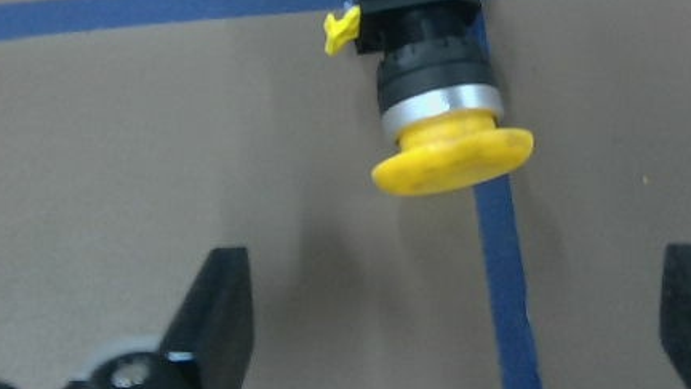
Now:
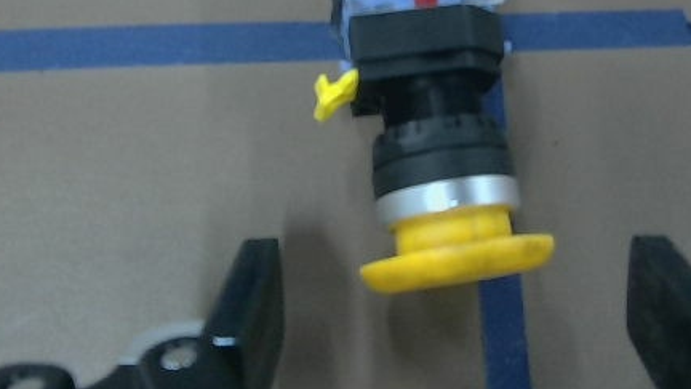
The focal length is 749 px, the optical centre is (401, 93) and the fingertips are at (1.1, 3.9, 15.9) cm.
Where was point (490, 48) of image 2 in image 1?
out of view
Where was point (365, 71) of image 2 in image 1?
[365, 6]
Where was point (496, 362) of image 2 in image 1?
[493, 254]
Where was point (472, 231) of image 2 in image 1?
[463, 128]
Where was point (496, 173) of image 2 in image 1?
[481, 83]
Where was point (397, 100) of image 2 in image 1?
[394, 31]
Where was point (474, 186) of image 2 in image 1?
[462, 93]
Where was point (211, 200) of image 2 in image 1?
[239, 135]
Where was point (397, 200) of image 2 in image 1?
[399, 110]
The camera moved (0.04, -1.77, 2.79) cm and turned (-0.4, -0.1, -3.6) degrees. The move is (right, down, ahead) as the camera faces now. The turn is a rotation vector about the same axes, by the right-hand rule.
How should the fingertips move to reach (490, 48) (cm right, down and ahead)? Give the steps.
Match in image 1: out of view, so can't triangulate
Estimated depth: about 15.2 cm
Right of the camera = (x - centre x) * depth / focal length = (490 - 401) * 15.2 / 749 = 1.8 cm
Down from the camera = (y - centre y) * depth / focal length = (48 - 93) * 15.2 / 749 = -0.9 cm
From the fingertips = (right, down, depth) - fingertips = (1.8, -0.9, 15.2) - (1.1, 3.9, 15.9) = (0.7, -4.8, -0.7) cm
Would the fingertips close on that exact spot? no
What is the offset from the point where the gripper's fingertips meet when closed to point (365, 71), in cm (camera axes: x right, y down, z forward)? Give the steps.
Match in image 1: (365, 6)
Lens distortion: small
Without the rotation = (365, 6) rotated by (0.4, 0.1, 3.6) degrees = (372, -1)
Shift in y = -1 - 71 = -72 px
Pixels from centre = -1 - 93 = -94 px
Depth = (focal length * move down - pixels from centre * move ahead) / shift = (749 * (-1.77) - (-94) * 2.79) / (-72) = (-1325.73 - (-262.26)) / (-72) = -1063.47 / (-72) = 14.8 cm
Right of the camera = (x - centre x) * depth / focal length = (365 - 401) * 14.8 / 749 = -0.7 cm
Down from the camera = (y - centre y) * depth / focal length = (71 - 93) * 14.8 / 749 = -0.4 cm
From the fingertips = (right, down, depth) - fingertips = (-0.7, -0.4, 14.8) - (1.1, 3.9, 15.9) = (-1.8, -4.3, -1.1) cm
Would the fingertips close on that exact spot? no
